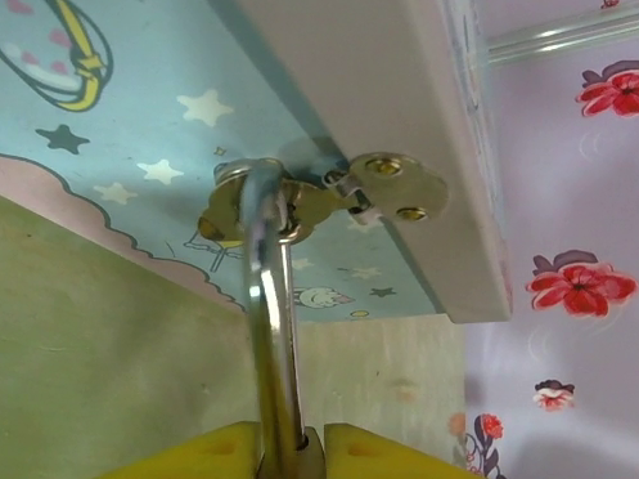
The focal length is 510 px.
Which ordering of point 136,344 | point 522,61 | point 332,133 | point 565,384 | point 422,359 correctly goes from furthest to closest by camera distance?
point 522,61, point 565,384, point 422,359, point 136,344, point 332,133

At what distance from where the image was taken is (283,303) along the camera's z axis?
0.238 feet

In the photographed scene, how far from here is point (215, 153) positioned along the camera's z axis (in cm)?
7.5

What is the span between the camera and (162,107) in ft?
0.218

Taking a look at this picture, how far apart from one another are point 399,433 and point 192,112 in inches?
11.59

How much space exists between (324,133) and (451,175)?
1.9 centimetres

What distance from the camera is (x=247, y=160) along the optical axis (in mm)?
76

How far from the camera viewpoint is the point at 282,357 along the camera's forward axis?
0.072 meters

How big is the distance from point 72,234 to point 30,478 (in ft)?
0.156

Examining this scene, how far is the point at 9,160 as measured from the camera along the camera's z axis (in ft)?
0.259

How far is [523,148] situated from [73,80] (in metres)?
0.753

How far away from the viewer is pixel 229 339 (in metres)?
0.153

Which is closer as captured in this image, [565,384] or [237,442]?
[237,442]

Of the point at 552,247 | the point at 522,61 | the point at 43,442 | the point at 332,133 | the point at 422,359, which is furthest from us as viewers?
the point at 522,61

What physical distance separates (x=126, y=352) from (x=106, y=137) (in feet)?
0.193

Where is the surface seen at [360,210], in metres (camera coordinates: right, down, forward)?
(0.006, -0.004, 0.080)

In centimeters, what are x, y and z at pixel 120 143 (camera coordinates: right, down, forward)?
(-3.0, -1.4, 7.5)

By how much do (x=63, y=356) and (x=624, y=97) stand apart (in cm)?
79.1

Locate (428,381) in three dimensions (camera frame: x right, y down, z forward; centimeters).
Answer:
(8.8, 11.5, 41.1)

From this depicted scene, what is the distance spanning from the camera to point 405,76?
5.5cm

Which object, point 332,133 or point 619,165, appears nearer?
point 332,133

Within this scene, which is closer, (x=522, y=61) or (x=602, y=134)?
(x=602, y=134)

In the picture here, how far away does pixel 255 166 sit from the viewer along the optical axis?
76 mm
